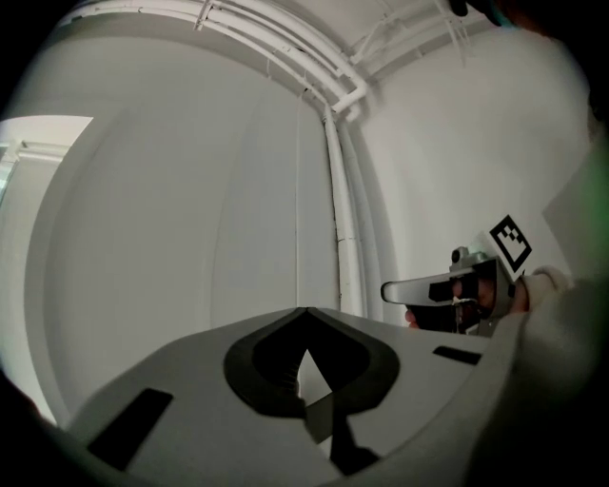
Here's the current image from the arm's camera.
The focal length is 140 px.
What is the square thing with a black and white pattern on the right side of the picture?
It is a printed square marker, like the ones cameras use for tracking.

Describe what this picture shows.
A wide-angle view from a gripper shows a plain, pale room with white piping along the walls and ceiling, and a hand holding another device on the right.

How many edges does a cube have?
Twelve edges

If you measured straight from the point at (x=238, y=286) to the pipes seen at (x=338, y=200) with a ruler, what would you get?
637 millimeters

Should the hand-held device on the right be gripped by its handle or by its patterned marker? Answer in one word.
Handle

